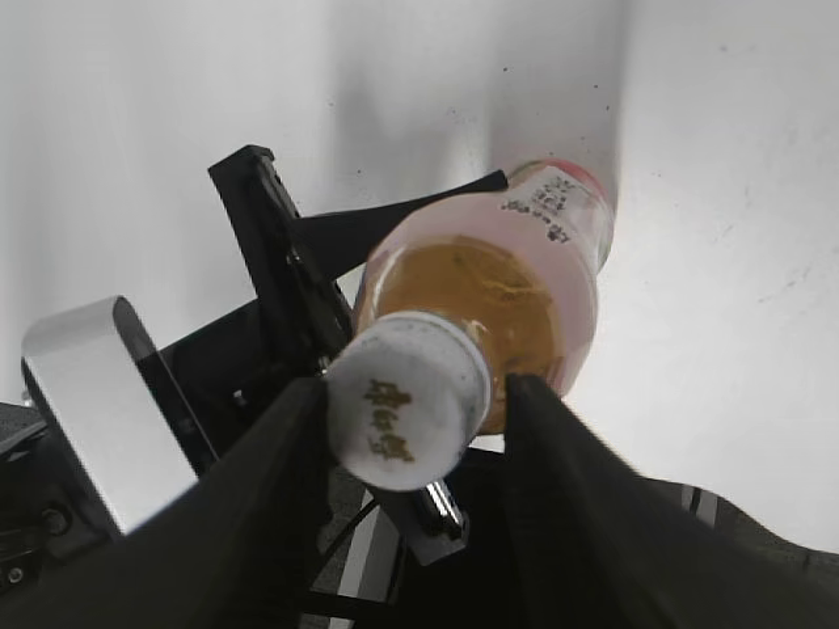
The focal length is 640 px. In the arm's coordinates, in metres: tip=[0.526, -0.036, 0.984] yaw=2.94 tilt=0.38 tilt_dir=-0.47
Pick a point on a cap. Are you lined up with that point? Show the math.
Cap: pixel (408, 417)
Spot straight below the gripper: (416, 425)
Error right in the picture ≈ 0.003 m
Error up in the picture ≈ 0.010 m
Picture right, in the arm's axes = (cos(yaw), sin(yaw)) = (cos(2.94), sin(2.94)) = (-0.980, 0.200)
Picture up, in the arm's axes = (-sin(yaw), cos(yaw)) = (-0.200, -0.980)
Move = error right × picture right + error up × picture up = 0.003 × (-0.980, 0.200) + 0.010 × (-0.200, -0.980) = (-0.005, -0.009) m
New position = tip + move = (0.526, -0.036) + (-0.005, -0.009) = (0.521, -0.045) m
Length of the move = √((-0.005)² + (-0.009)²) = 0.010 m
Lined up (within 0.02 m)? 0.010 < 0.02, so yes
